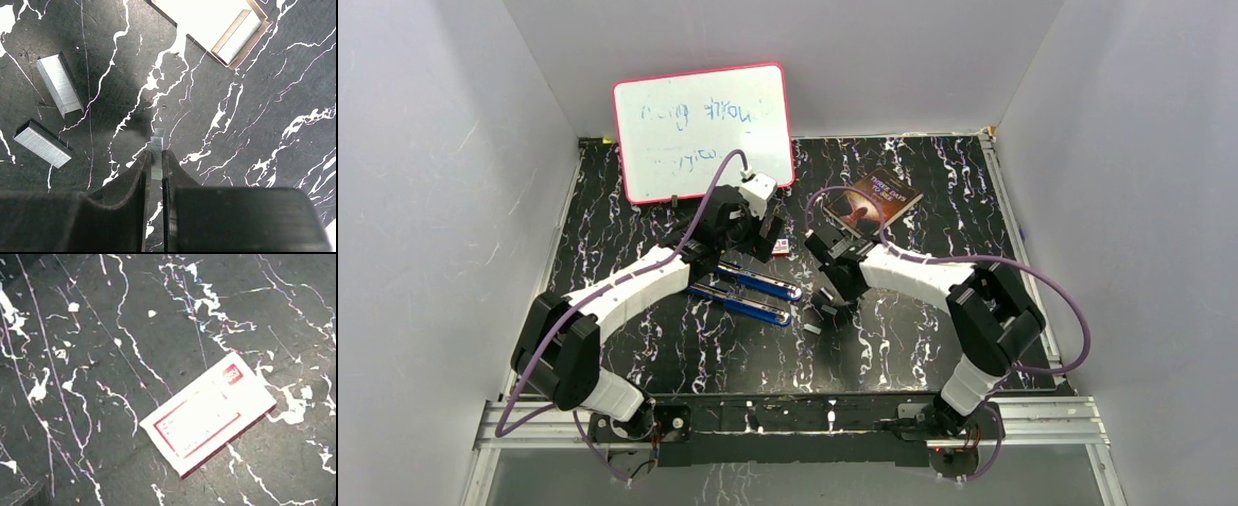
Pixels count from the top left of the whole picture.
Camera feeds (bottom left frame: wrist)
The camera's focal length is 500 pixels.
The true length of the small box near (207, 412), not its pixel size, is 6.8 centimeters.
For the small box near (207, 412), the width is 3.9 centimeters.
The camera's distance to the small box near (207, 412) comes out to 27.8 centimeters.
